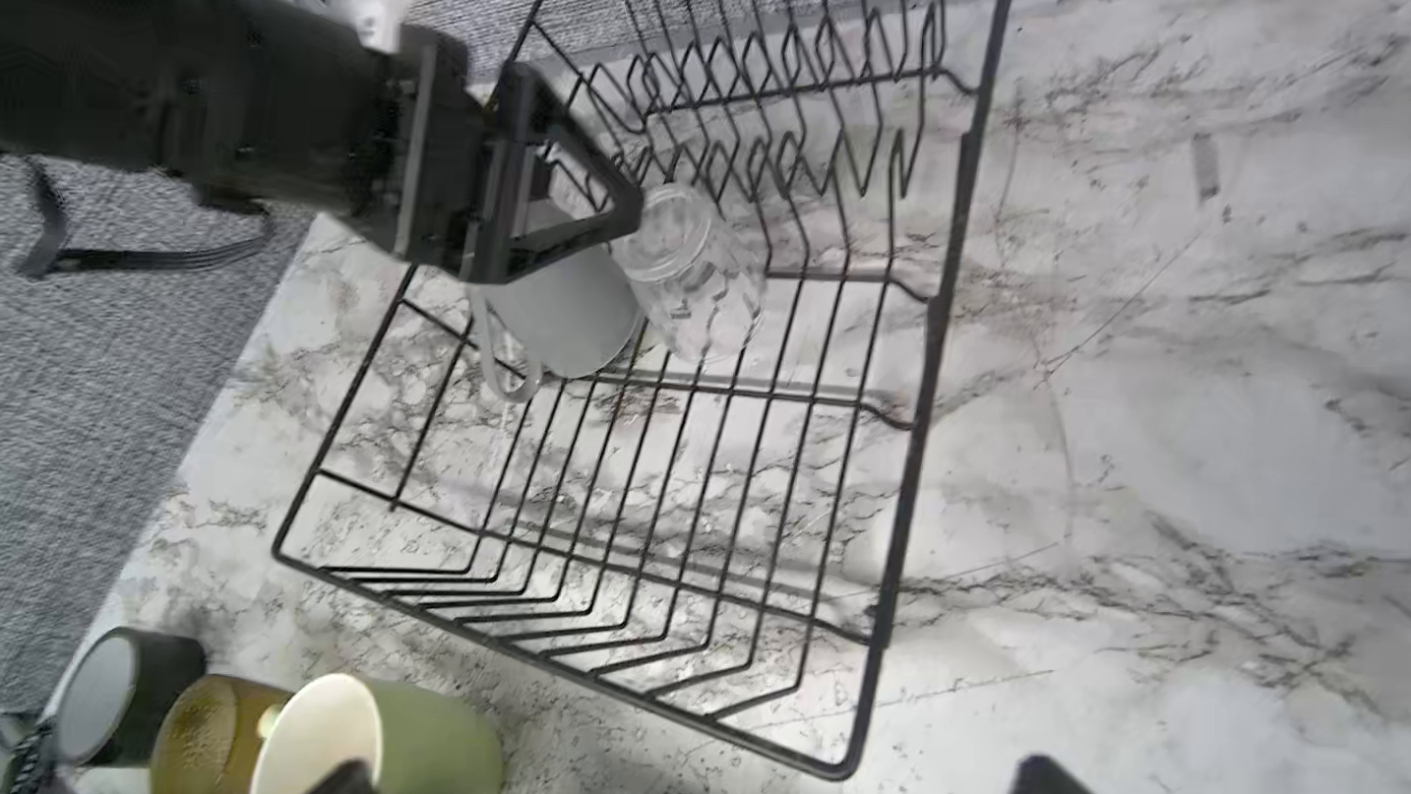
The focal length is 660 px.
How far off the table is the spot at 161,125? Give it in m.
It's 0.297 m up.
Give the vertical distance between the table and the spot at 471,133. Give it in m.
It's 0.245 m up.
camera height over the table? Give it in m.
It's 0.347 m up.
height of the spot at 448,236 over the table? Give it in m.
It's 0.230 m up.
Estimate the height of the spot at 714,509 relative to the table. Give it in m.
It's 0.000 m up.
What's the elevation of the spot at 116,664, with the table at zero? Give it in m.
It's 0.052 m up.
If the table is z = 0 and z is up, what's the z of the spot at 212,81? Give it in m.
Its height is 0.295 m.
